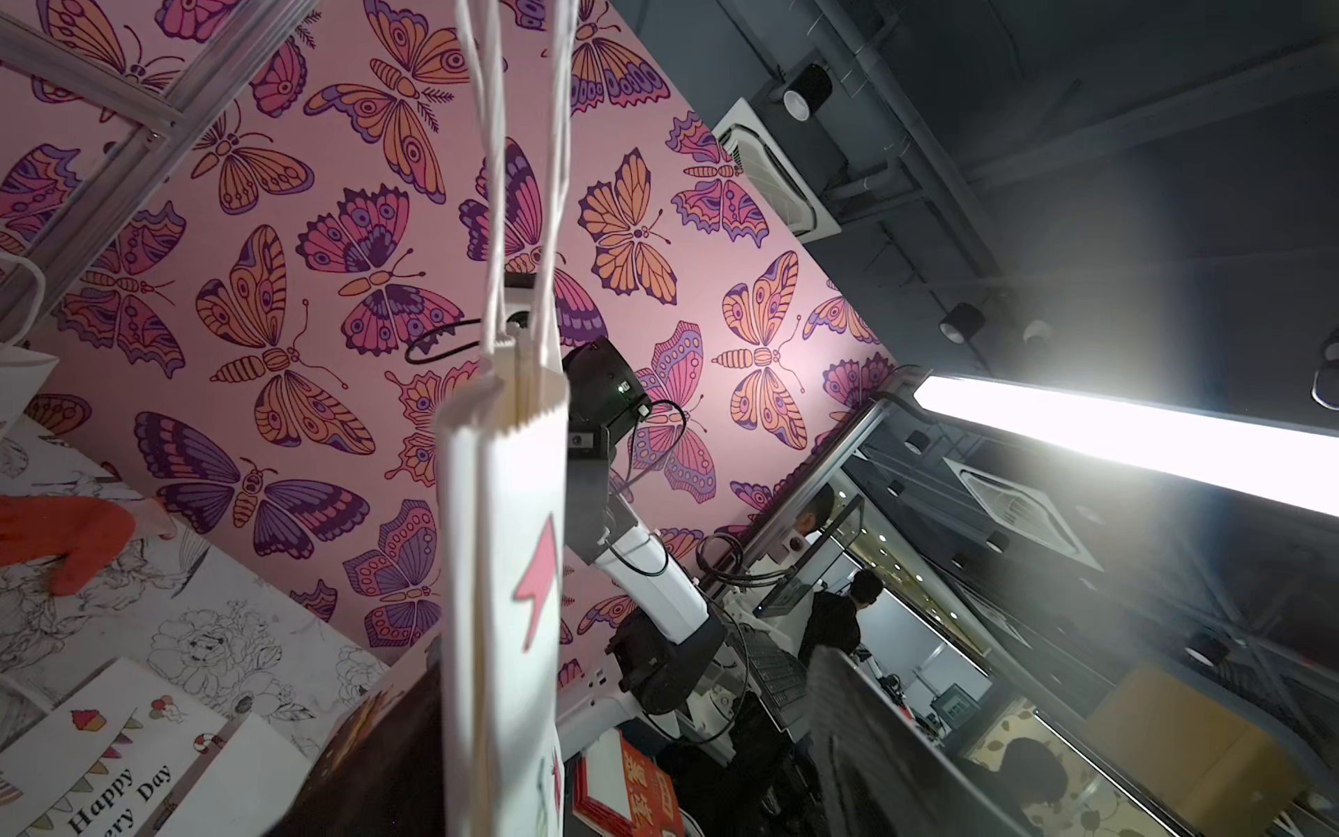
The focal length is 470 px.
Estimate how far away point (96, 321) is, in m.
0.63
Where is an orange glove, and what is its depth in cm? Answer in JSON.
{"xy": [91, 536], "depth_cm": 53.7}
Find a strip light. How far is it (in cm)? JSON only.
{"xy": [1029, 411], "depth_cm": 57.8}
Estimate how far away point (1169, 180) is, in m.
1.54
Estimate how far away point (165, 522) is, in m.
0.62
